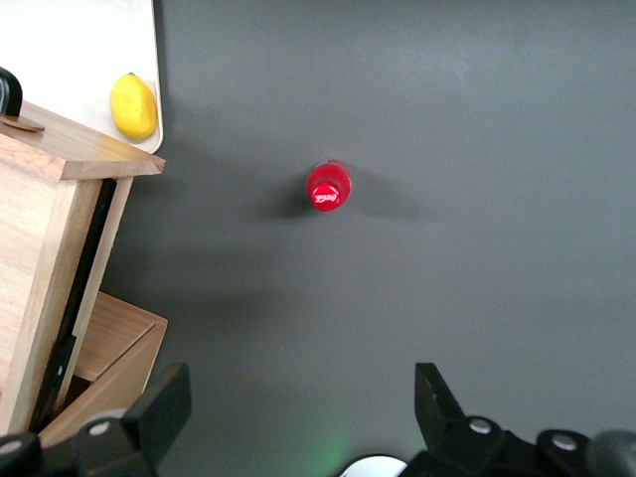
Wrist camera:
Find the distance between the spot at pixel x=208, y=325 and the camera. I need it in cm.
roughly 62.4 cm
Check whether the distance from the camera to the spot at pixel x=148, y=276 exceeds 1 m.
no
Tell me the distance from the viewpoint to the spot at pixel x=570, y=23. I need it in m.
roughly 0.493 m
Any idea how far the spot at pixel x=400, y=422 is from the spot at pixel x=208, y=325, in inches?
roughly 14.6 in
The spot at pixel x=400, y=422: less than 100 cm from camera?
yes
